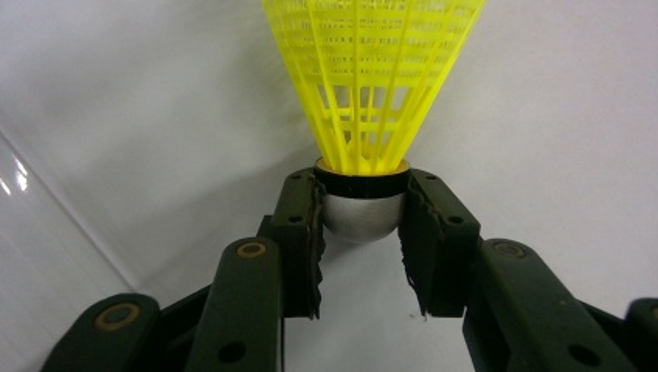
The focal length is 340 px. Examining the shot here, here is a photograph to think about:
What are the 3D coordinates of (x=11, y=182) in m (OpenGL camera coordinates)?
(-0.099, 0.001, -0.104)

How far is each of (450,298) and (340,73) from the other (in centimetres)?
5.3

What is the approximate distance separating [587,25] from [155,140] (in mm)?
154

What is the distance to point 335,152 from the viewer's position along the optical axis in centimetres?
7.7

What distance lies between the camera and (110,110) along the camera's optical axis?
10.6 cm

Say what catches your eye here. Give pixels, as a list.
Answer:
- shuttlecock (365, 99)

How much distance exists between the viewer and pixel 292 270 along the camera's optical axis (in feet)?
0.233

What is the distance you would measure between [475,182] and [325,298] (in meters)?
0.068

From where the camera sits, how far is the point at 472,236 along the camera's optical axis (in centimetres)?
6.8

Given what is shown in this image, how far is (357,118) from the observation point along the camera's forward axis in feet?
0.234

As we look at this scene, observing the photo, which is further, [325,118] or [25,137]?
[25,137]

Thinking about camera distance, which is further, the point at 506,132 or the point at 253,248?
the point at 506,132

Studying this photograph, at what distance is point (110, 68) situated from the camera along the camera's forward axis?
104 mm

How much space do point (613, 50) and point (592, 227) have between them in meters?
0.065

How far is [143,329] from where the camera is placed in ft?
0.170

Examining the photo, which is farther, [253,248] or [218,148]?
[218,148]

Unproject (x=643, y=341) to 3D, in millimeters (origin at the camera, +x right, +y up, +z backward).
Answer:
(50, -25, -53)

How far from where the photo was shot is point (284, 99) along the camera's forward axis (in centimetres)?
11.1
